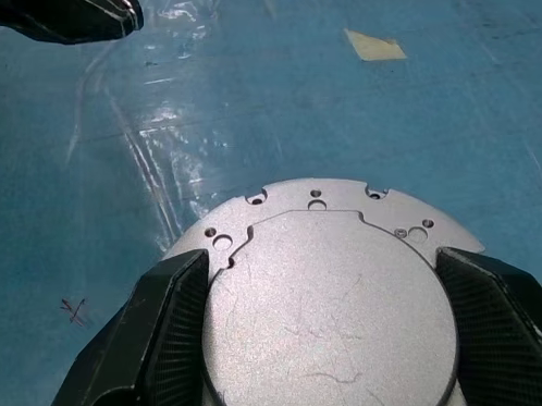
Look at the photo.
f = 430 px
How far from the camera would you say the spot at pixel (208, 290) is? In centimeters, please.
About 9.6 cm.

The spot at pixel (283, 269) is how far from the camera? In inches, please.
About 3.7 in.

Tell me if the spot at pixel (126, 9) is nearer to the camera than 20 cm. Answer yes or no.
Yes.

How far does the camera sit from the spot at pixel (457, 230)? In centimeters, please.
About 10.9 cm.

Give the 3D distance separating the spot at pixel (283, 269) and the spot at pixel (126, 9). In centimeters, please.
About 6.9 cm.

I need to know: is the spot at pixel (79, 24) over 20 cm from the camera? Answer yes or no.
No.

